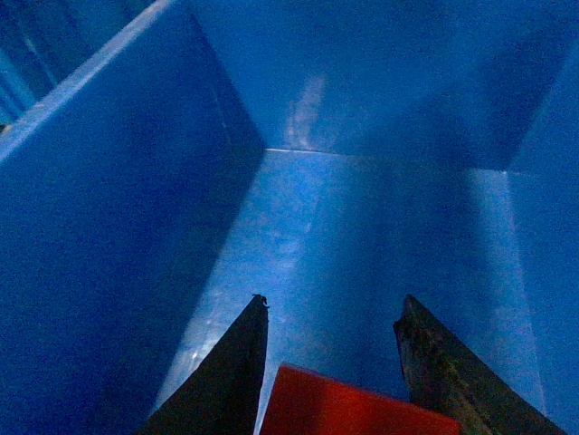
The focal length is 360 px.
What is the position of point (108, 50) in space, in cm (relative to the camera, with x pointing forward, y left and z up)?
(25.3, 13.5, 12.4)

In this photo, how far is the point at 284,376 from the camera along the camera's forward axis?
76mm

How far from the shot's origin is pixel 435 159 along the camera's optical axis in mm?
389

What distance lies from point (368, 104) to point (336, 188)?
90 mm

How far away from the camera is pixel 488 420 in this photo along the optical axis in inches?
2.42

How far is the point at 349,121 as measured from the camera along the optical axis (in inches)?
15.04

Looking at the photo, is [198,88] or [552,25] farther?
[198,88]

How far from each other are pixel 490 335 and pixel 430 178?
0.544 ft

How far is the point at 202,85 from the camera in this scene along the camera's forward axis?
348 millimetres

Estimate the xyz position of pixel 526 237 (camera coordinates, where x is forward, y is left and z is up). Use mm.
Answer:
(306, -193, -10)

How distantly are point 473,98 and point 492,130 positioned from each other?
1.63 inches

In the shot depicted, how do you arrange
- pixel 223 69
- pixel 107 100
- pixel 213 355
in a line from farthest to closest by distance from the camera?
pixel 223 69 > pixel 107 100 > pixel 213 355

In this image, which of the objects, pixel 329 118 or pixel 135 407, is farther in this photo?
pixel 329 118

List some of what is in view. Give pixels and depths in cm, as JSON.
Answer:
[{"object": "block", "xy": [353, 409], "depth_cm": 6.9}]

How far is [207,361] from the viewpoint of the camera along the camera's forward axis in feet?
0.26

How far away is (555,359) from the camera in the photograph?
23.8 cm

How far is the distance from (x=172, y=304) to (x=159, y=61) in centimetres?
20.4

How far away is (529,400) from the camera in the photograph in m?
0.23
